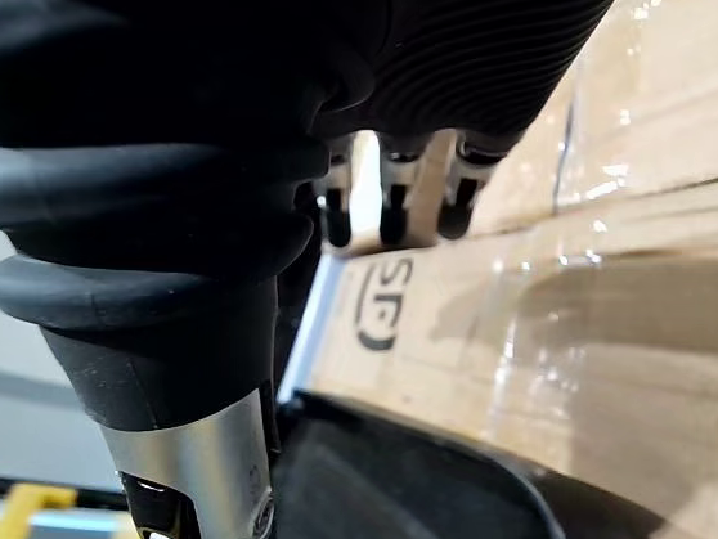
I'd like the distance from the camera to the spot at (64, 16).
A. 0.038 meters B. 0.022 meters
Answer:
A.
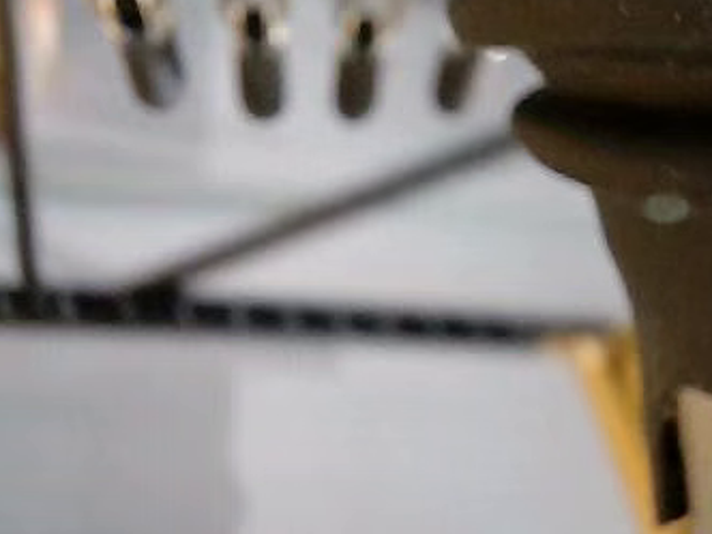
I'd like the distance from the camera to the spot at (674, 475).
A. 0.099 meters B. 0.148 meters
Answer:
A.
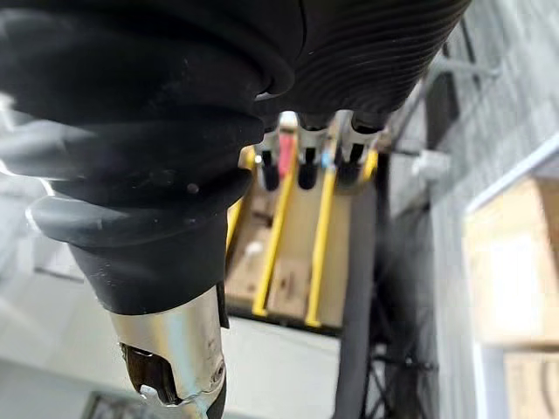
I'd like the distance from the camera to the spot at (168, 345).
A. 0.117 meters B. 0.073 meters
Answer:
B.
